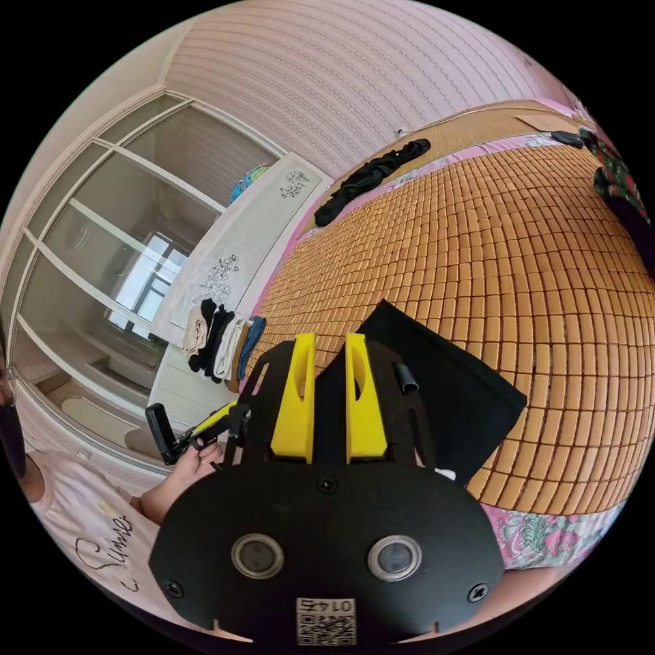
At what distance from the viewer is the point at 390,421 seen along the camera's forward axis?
6.6 centimetres

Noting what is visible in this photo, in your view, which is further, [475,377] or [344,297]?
[344,297]

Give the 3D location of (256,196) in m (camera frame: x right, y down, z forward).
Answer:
(-0.517, -0.990, 1.120)

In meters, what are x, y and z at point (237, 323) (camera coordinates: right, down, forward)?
(-0.409, -0.049, 0.801)

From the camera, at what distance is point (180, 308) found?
96.0 centimetres

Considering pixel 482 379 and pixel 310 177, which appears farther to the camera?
pixel 310 177

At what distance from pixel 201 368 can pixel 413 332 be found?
0.856 metres

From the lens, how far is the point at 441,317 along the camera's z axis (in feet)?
0.923

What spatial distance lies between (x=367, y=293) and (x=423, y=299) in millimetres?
147

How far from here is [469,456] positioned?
0.162 meters

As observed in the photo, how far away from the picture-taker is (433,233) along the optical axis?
14.23 inches

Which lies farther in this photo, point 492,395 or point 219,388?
point 219,388

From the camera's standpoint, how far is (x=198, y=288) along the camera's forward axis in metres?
1.009

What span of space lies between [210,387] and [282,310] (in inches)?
32.63

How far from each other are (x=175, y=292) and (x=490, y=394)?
4.629 feet

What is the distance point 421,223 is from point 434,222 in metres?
0.038

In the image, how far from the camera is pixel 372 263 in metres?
0.476

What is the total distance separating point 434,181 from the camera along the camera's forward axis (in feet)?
1.376

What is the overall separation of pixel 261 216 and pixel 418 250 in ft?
3.977

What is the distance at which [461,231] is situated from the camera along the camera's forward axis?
11.97 inches

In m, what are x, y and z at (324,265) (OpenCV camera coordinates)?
(-0.015, -0.254, 0.679)

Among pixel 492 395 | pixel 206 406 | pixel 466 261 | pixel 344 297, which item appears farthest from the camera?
pixel 206 406

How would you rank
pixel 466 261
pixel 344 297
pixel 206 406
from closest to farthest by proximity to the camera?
pixel 466 261 → pixel 344 297 → pixel 206 406
